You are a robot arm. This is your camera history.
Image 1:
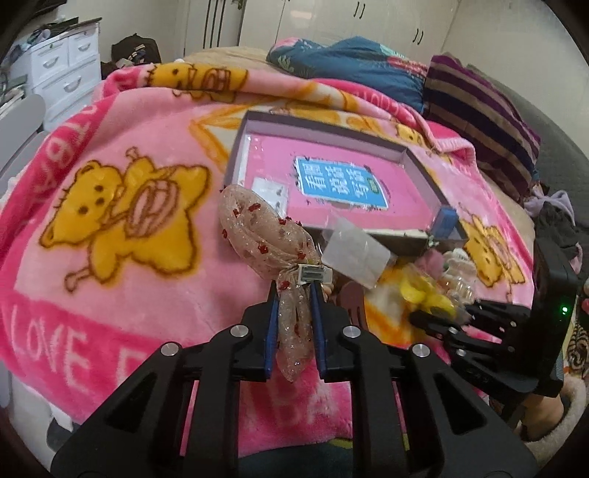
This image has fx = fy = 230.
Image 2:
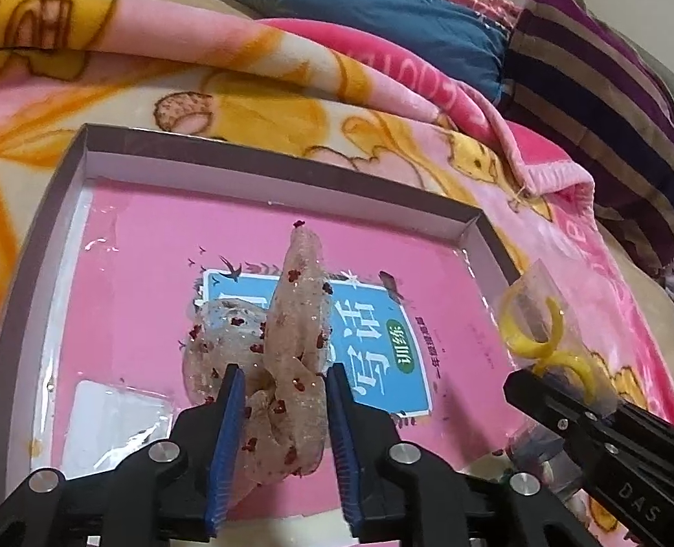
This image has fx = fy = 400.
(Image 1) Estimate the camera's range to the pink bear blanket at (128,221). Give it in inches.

Depth: 7.4 inches.

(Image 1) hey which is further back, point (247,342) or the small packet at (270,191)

It would be the small packet at (270,191).

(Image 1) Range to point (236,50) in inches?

Point (236,50) sits about 40.0 inches away.

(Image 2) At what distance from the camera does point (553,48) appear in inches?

Its depth is about 19.9 inches.

